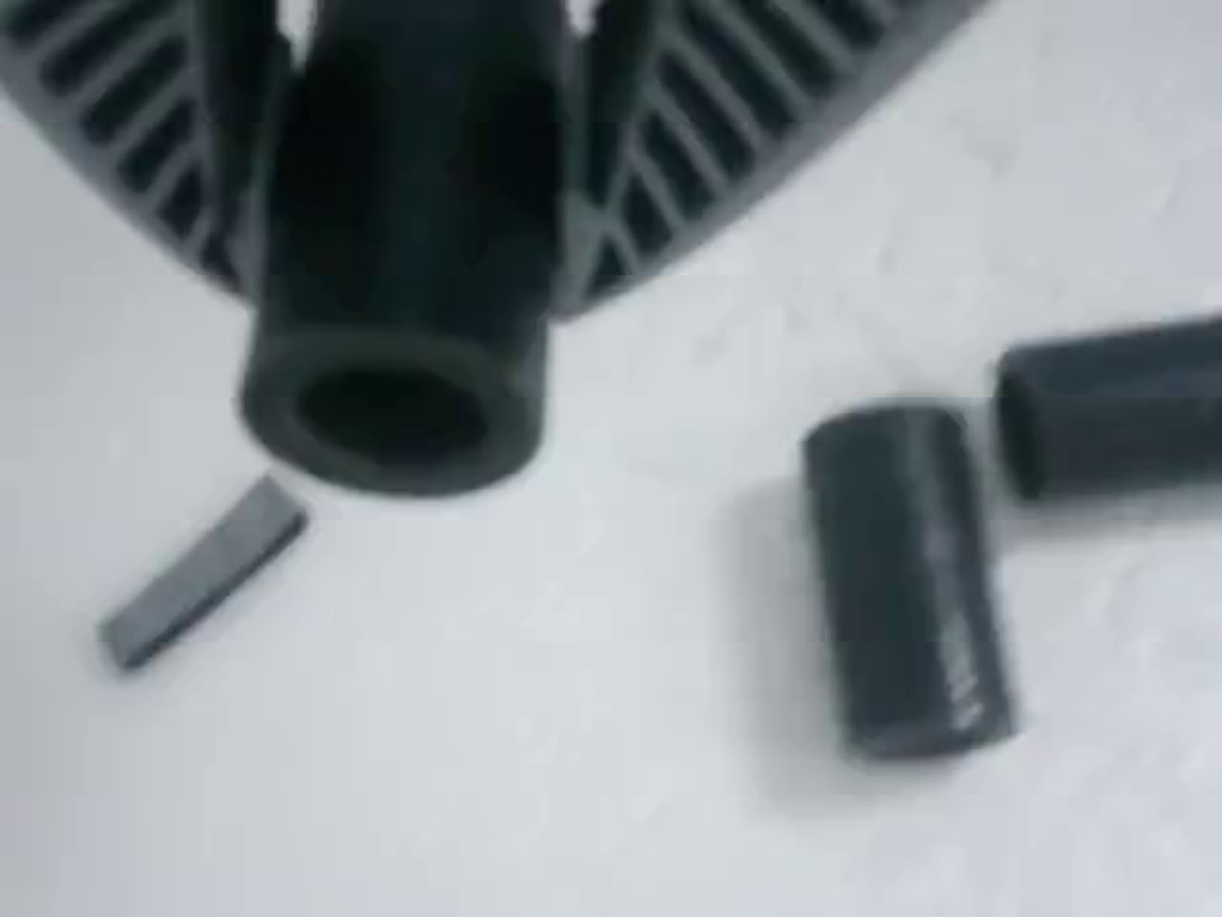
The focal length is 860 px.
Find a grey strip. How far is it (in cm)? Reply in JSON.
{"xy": [201, 575], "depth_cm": 20.3}
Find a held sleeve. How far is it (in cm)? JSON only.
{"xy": [411, 289], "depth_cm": 10.4}
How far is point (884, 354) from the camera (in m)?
0.205
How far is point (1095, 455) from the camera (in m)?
0.186
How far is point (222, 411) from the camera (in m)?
0.196
